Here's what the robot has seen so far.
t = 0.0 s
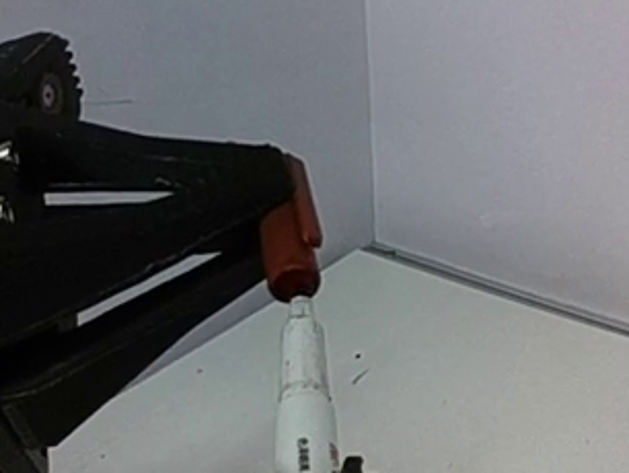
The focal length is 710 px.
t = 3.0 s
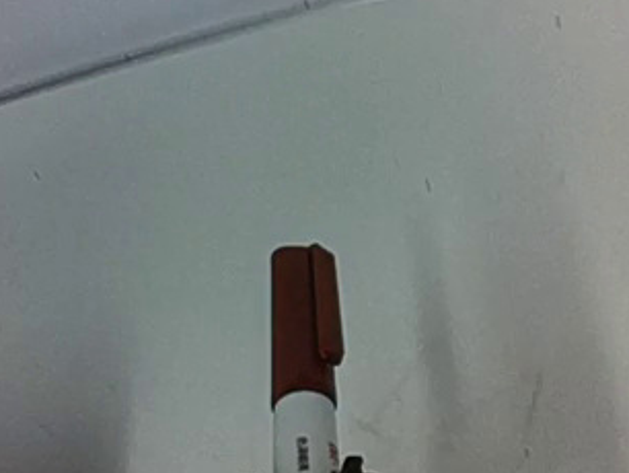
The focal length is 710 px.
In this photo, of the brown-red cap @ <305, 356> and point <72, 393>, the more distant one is point <72, 393>.
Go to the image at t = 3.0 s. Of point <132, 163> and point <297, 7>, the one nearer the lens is point <132, 163>.
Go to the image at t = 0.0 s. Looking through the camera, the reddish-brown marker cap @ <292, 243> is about 5.9 inches away.
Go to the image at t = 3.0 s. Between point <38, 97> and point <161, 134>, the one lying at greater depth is point <38, 97>.
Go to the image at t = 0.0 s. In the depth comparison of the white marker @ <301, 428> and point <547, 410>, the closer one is the white marker @ <301, 428>.
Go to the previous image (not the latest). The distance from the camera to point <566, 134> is 26.1 inches.
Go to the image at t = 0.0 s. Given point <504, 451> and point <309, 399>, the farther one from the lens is point <504, 451>.
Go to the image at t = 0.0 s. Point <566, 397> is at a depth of 22.8 inches.
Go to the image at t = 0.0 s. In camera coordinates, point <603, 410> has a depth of 22.0 inches.
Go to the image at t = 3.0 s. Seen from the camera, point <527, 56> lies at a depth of 15.8 inches.
